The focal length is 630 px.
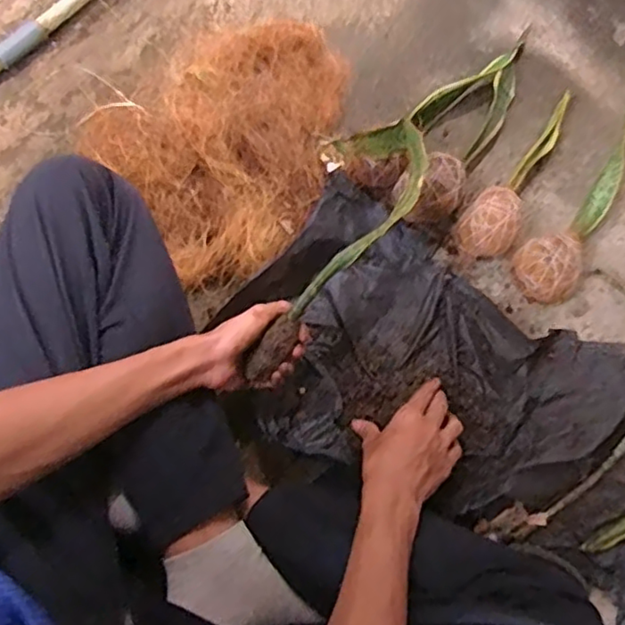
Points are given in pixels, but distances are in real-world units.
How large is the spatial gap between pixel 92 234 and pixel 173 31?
40.5cm

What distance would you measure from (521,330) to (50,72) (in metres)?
0.681

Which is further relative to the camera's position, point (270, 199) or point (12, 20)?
point (12, 20)

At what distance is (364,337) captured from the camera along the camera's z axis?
72.0 cm

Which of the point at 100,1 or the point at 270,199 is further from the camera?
the point at 100,1

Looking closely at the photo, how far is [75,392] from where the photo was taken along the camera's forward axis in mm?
496

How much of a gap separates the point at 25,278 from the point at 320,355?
317 millimetres

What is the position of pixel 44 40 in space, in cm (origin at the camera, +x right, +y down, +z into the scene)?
(-35.8, -36.2, 81.1)

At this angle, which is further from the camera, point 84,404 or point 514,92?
point 514,92

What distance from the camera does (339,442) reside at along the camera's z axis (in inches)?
26.30

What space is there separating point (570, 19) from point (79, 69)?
26.47 inches

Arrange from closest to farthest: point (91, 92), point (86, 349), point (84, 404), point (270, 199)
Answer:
point (84, 404) → point (86, 349) → point (270, 199) → point (91, 92)

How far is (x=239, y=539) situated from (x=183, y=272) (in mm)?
300

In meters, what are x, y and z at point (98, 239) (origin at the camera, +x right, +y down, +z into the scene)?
(-0.201, -0.069, 0.580)

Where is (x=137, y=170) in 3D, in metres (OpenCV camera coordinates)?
(-0.205, -0.166, 0.722)

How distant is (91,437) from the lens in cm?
49.7

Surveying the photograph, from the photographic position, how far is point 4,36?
0.801m

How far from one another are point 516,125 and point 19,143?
2.097 feet

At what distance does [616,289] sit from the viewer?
2.474ft

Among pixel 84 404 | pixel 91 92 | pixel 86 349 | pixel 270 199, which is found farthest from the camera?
pixel 91 92

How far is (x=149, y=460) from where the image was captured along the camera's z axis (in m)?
0.597

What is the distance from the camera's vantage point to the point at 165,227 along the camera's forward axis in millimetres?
727

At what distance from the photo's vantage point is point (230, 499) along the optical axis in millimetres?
597
